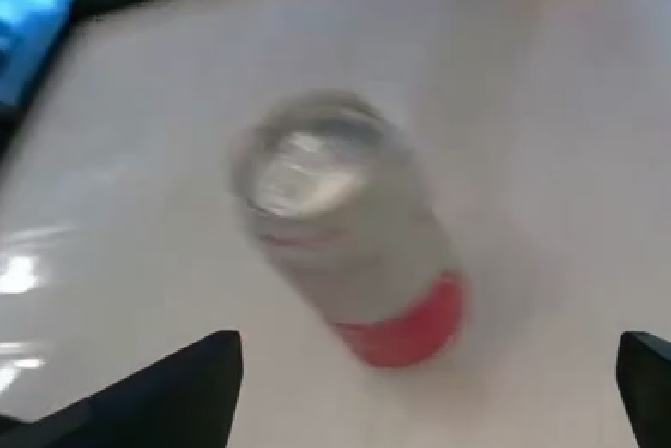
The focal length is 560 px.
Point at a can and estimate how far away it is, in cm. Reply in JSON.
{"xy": [344, 225], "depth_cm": 17.8}
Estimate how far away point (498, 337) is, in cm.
26.6
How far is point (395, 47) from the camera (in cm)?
40.4
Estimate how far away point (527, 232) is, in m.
0.289
